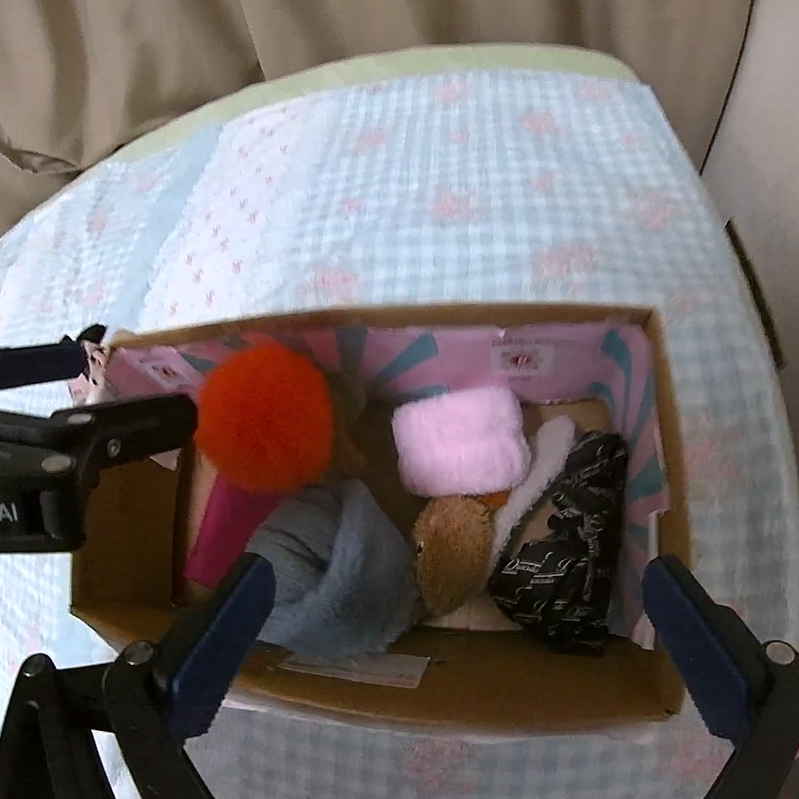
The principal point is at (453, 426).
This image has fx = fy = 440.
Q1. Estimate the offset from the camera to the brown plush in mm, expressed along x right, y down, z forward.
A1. [-3, 56, 204]

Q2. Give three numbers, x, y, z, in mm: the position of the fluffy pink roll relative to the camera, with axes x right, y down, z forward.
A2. [2, 2, 204]

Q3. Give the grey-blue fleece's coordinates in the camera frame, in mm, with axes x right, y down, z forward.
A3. [-47, 59, 166]

